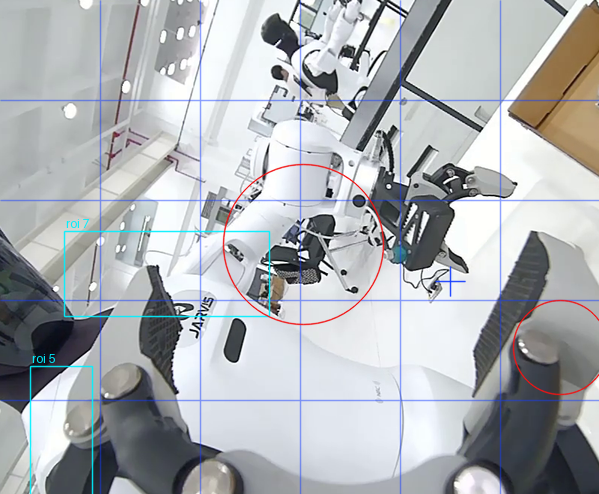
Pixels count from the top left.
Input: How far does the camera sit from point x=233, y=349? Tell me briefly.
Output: Looks like 0.46 m.
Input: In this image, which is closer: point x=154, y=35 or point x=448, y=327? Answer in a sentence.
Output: The closer one is point x=448, y=327.
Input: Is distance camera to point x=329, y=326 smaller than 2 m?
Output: nope
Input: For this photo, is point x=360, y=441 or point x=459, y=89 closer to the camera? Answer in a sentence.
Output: Point x=360, y=441 is nearer.
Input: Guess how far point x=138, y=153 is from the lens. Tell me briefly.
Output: About 5.56 m from the camera.
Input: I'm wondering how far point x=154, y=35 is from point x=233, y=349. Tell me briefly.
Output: About 5.62 m apart.
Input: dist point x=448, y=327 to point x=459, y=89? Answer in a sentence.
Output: I'd say 1.26 m.
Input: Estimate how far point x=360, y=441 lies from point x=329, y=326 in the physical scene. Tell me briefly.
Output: About 3.28 m apart.
